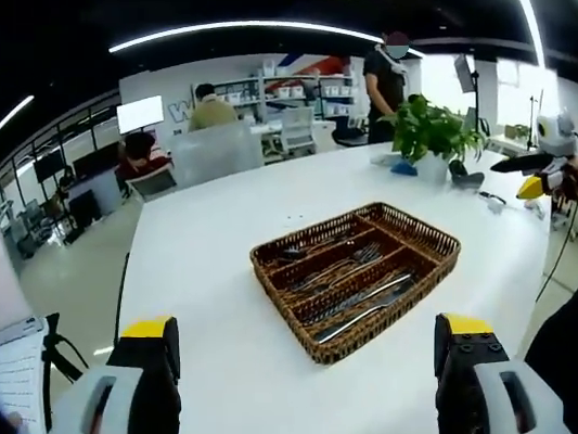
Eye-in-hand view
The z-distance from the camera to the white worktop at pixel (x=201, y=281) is 431 mm.
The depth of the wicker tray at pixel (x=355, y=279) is 345 mm.
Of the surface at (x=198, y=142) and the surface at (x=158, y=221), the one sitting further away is the surface at (x=198, y=142).
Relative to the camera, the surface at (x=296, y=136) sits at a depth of 2831 mm.
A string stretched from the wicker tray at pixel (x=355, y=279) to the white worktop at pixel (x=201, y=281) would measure 300 mm.
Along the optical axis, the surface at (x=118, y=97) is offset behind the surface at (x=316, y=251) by 3192 mm.
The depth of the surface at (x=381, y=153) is 1209 mm.
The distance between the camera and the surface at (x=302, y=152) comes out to 3072 mm.
